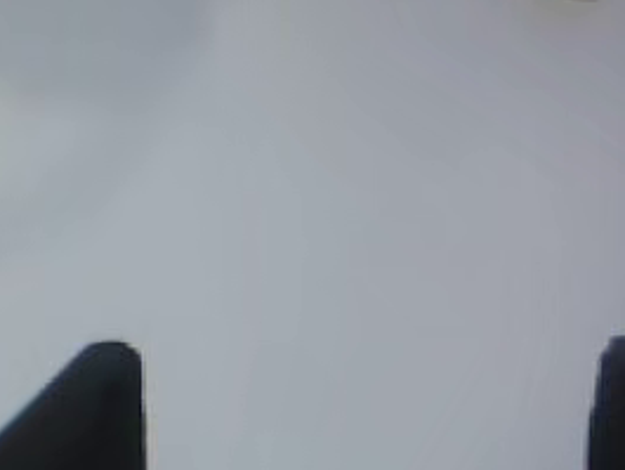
The spot at pixel 225,159 lies at roughly 23.7 cm from the camera.
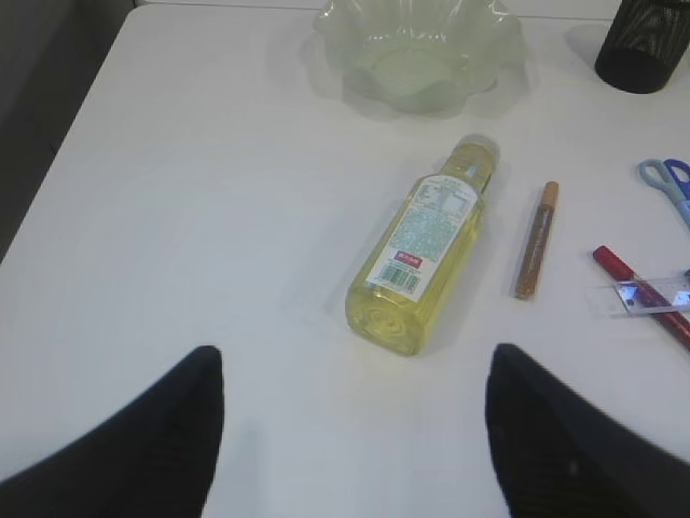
The white table at 195,216 lies at roughly 46.3 cm from the camera.
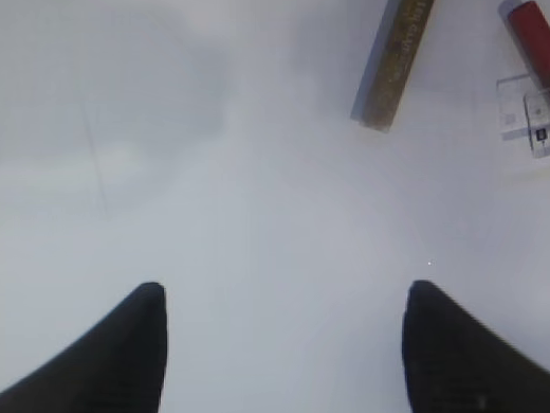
The spot at pixel 529,366 lies at roughly 8.5 cm from the camera.
